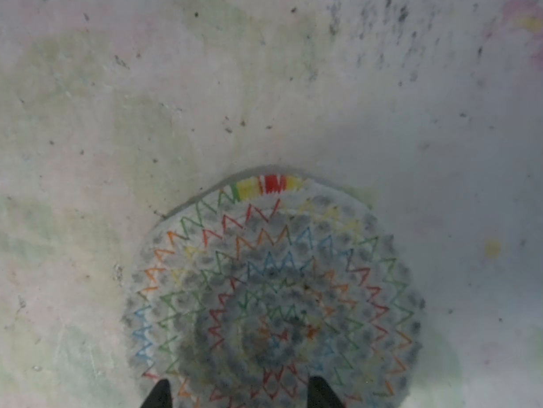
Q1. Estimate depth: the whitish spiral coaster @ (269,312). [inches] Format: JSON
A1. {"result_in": 4.3}

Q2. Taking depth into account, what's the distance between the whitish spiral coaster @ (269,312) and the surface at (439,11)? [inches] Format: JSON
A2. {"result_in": 4.3}

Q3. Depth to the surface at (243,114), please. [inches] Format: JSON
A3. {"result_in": 4.1}

